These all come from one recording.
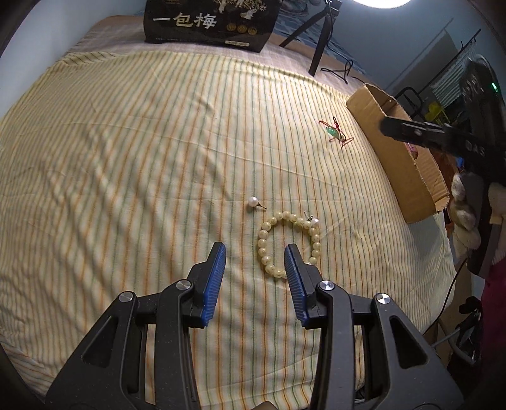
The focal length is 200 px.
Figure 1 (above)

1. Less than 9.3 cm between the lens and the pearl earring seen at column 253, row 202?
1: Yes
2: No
2: No
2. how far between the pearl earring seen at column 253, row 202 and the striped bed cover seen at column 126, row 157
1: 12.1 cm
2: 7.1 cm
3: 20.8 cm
1: 12.1 cm
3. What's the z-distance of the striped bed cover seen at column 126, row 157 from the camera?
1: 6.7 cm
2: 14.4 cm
2: 14.4 cm
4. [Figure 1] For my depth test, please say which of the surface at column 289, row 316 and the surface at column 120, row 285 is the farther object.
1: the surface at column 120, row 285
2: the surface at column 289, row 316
2: the surface at column 289, row 316
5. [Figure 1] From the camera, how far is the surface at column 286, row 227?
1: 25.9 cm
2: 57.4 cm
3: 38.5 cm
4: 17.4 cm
4: 17.4 cm
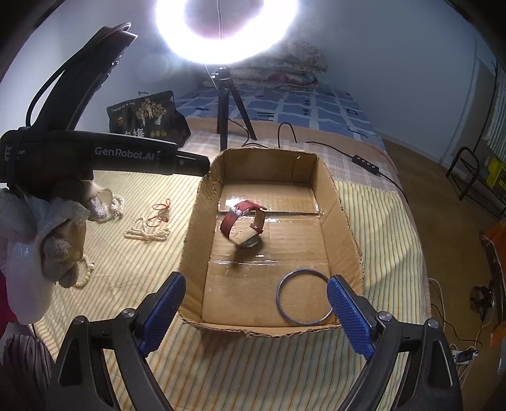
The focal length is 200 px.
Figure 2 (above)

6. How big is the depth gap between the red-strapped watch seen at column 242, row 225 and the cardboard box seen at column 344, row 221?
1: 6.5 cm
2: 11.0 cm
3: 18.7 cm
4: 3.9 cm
1: 6.5 cm
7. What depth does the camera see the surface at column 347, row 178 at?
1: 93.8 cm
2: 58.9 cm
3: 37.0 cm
3: 37.0 cm
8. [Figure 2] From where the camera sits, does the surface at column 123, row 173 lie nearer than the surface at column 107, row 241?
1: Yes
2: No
2: No
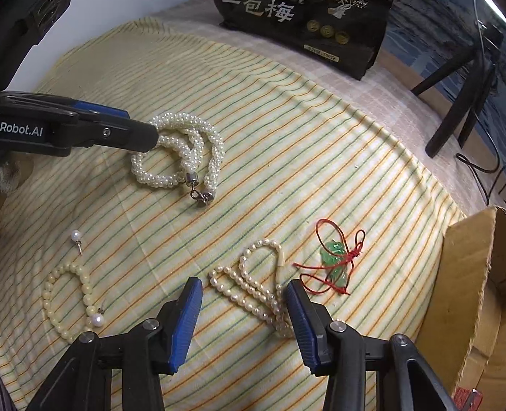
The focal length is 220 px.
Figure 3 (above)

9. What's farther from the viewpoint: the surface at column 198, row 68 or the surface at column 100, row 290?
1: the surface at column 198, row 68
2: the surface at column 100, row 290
1: the surface at column 198, row 68
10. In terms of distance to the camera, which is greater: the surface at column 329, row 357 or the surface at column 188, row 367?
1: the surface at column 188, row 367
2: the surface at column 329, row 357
1: the surface at column 188, row 367
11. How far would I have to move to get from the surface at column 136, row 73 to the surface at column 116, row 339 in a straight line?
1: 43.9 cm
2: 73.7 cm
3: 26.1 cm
3: 26.1 cm
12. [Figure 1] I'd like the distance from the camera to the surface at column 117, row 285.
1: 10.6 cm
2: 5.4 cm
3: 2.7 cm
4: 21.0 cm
1: 10.6 cm
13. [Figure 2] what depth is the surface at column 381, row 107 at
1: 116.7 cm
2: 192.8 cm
1: 116.7 cm
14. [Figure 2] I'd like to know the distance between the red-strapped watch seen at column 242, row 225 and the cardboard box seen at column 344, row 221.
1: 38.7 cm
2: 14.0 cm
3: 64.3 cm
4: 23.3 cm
2: 14.0 cm
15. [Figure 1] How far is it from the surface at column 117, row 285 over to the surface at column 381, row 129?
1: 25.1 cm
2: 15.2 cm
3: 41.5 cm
1: 25.1 cm
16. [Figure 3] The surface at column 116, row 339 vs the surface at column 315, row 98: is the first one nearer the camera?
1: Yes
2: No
1: Yes
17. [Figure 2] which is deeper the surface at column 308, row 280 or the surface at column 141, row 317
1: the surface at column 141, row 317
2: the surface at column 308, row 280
2: the surface at column 308, row 280
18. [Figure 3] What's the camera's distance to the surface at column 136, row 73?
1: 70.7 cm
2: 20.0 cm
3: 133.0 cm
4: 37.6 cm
2: 20.0 cm
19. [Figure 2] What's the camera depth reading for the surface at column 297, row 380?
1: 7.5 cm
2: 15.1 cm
2: 15.1 cm
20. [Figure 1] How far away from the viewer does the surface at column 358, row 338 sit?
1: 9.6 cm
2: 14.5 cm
2: 14.5 cm
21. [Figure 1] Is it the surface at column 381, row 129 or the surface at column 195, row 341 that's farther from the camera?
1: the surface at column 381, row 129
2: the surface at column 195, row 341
1: the surface at column 381, row 129
